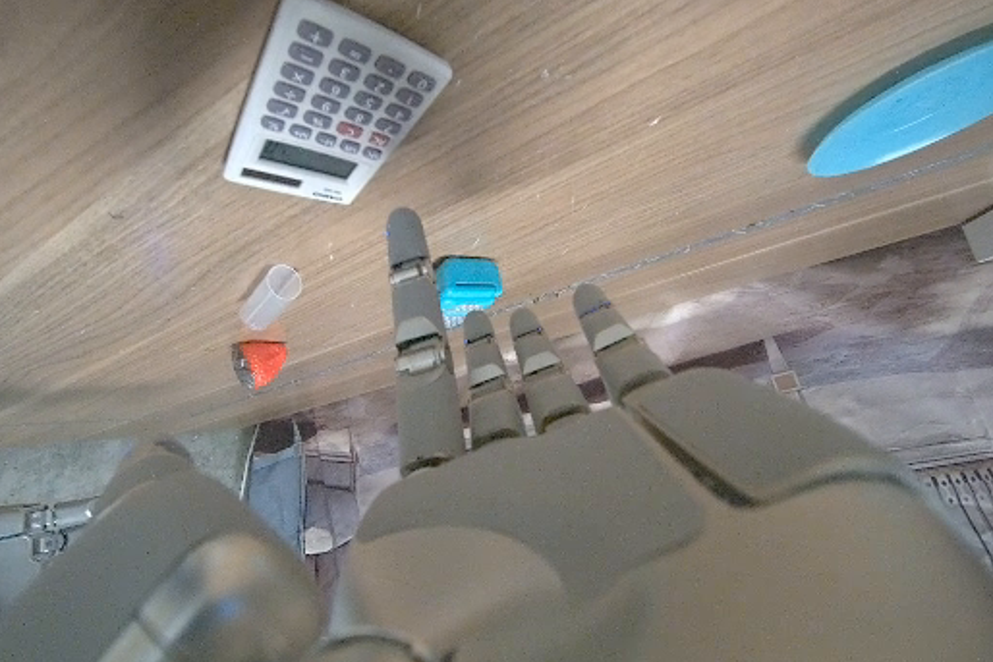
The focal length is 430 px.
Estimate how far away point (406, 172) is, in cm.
20.5
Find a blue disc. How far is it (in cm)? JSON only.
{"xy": [856, 149], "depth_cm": 24.6}
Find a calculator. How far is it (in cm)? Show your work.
Position in the image: (348, 82)
Edges: (254, 80), (405, 135)
Apparent size = √((405 - 254)² + (135 - 80)²) = 161 px
Physical size ≈ 5.4 cm
Depth = focal length · physical size / apparent size = 430 · 5.4 / 161 = 14.4 cm
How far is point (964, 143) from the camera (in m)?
0.292
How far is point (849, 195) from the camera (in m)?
0.346
